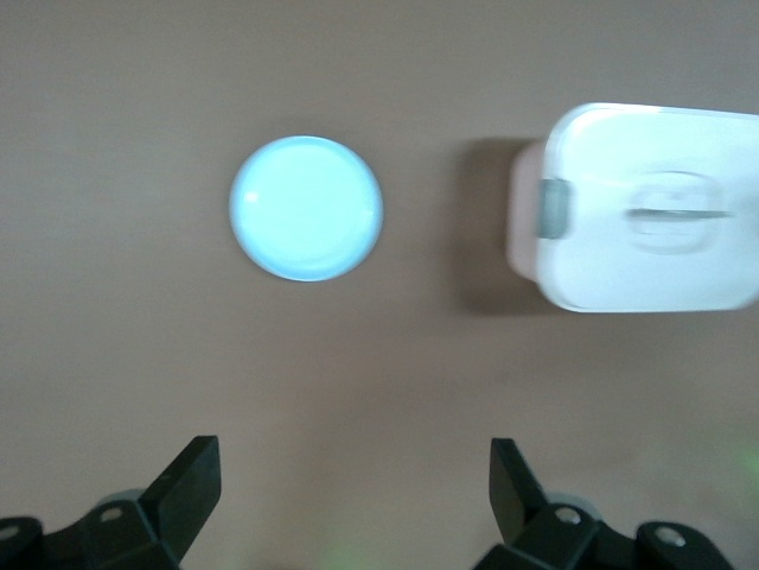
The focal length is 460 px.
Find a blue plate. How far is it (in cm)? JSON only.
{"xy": [306, 208], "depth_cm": 60.8}
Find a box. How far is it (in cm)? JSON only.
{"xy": [640, 208], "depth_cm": 53.5}
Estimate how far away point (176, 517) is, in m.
0.120
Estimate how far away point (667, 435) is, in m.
0.793
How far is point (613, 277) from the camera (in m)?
0.543
